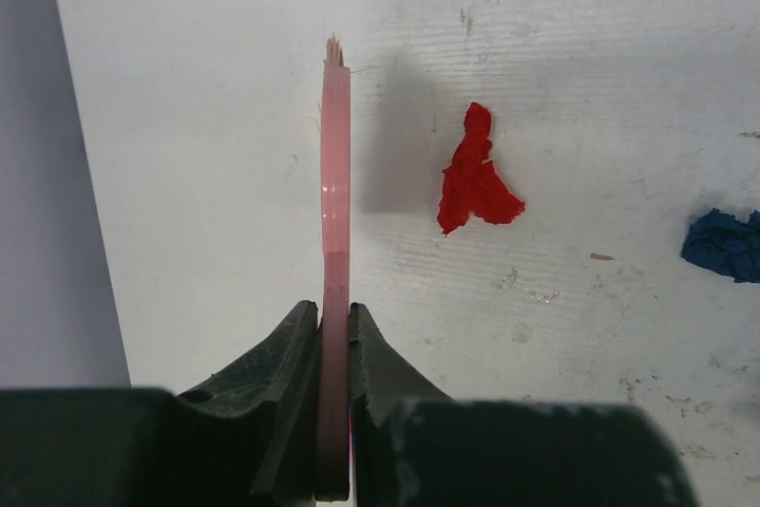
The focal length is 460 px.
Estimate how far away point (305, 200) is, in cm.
32.4
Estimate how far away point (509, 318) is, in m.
0.299
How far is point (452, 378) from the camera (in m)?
0.329
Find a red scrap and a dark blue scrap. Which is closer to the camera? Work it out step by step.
Red scrap: at (473, 174), depth ≈ 26.7 cm
Dark blue scrap: at (737, 246), depth ≈ 23.0 cm
Comparison: 23.0 < 26.7
Closer: dark blue scrap
